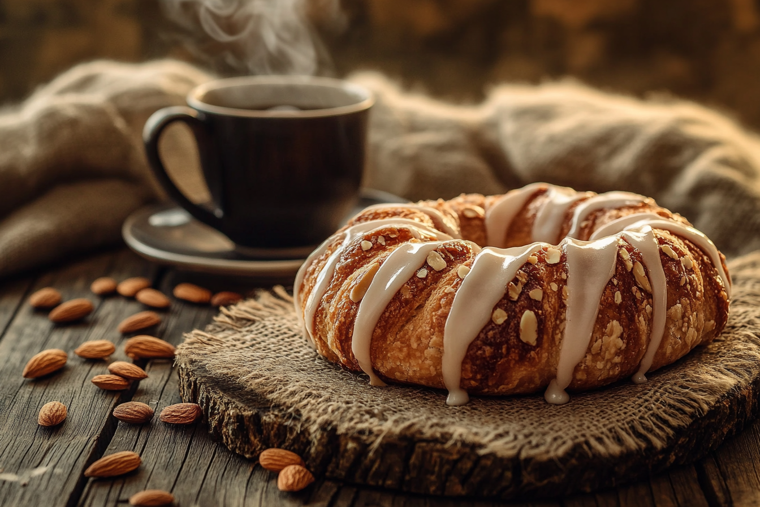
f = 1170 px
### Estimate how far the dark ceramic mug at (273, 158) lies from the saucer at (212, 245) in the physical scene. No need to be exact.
8 centimeters.

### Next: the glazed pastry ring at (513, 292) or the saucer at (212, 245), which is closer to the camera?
The glazed pastry ring.

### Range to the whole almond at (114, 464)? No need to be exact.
46 centimeters.

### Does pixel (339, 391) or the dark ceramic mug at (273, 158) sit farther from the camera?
The dark ceramic mug at (273, 158).

